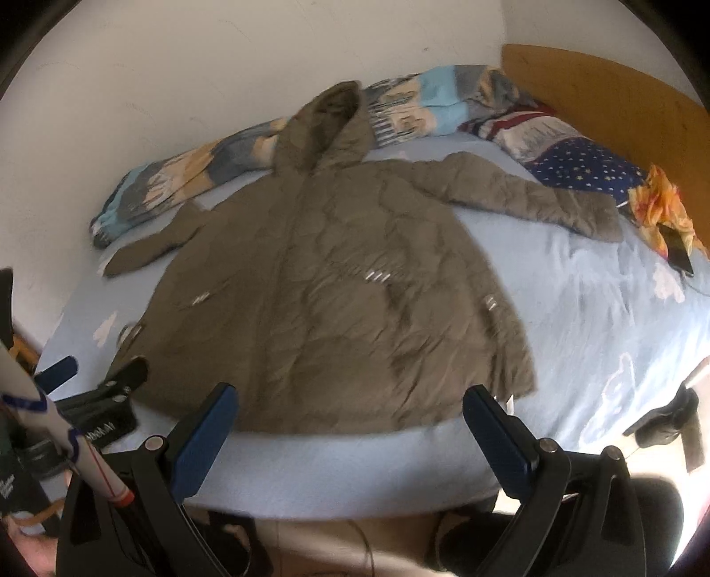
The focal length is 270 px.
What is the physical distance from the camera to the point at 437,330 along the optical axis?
0.243m

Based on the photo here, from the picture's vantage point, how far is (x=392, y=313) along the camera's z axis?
10.48 inches

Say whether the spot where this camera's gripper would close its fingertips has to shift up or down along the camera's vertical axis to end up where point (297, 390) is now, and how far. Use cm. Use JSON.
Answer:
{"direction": "down", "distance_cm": 4.0}

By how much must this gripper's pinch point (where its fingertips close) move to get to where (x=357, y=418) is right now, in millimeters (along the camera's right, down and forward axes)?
(4, 59, 88)

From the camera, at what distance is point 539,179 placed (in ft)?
1.566

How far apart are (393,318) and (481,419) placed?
0.565 feet

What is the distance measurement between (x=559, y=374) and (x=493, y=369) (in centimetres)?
9.3

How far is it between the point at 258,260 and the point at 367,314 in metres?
0.192

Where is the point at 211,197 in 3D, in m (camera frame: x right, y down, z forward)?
(-0.426, -0.328, 0.709)

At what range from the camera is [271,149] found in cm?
68.5

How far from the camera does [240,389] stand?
246 millimetres

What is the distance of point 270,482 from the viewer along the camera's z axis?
21.7 cm

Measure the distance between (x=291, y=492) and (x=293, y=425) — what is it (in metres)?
0.072

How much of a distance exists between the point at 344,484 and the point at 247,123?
52.24 inches

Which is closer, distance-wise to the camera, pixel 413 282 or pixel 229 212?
pixel 413 282

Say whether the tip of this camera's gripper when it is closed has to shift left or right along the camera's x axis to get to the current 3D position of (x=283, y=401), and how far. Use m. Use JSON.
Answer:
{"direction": "left", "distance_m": 0.063}

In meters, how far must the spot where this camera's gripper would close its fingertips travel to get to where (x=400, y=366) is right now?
0.107

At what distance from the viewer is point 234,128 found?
97.4 centimetres

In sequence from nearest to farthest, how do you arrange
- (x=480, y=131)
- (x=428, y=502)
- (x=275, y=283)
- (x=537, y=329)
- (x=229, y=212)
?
(x=428, y=502) → (x=537, y=329) → (x=275, y=283) → (x=229, y=212) → (x=480, y=131)

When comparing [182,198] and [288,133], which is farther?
[182,198]

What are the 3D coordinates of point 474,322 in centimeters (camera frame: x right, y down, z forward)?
(11.6, 1.7, 24.2)

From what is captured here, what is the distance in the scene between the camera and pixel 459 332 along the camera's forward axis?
0.238m

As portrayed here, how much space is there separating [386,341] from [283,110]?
118.7 cm

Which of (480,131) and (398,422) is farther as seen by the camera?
(480,131)

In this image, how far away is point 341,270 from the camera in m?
0.323

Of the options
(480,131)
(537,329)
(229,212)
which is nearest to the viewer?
(537,329)

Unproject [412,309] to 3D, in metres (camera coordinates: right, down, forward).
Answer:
(0.060, 0.004, 0.266)
